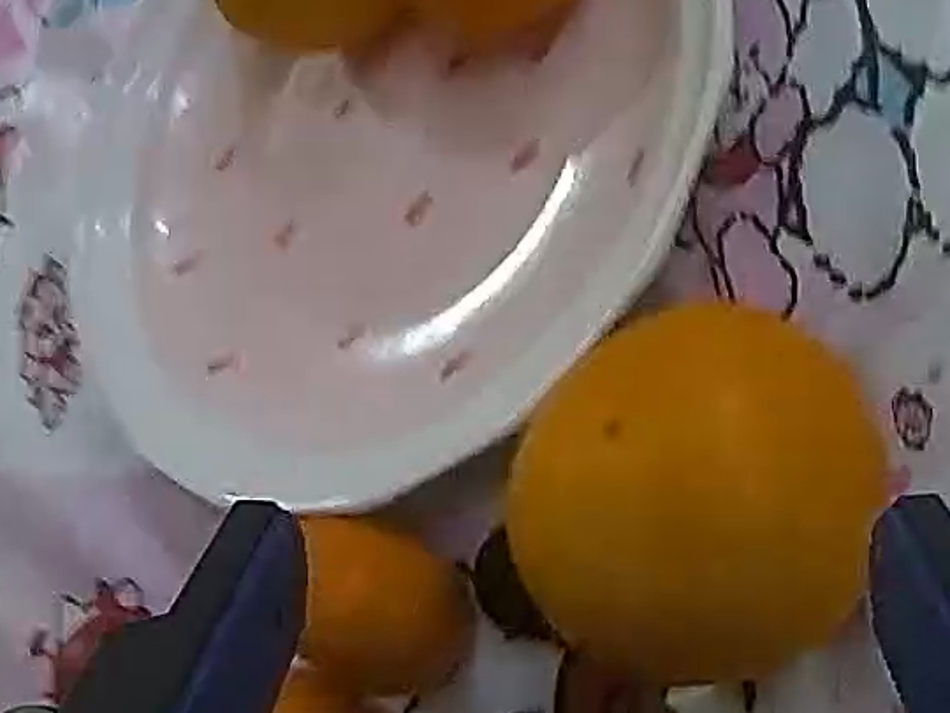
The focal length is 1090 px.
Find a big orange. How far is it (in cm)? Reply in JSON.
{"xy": [697, 490], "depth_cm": 15.6}
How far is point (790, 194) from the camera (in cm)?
20.4
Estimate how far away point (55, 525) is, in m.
0.286
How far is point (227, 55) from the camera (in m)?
0.304
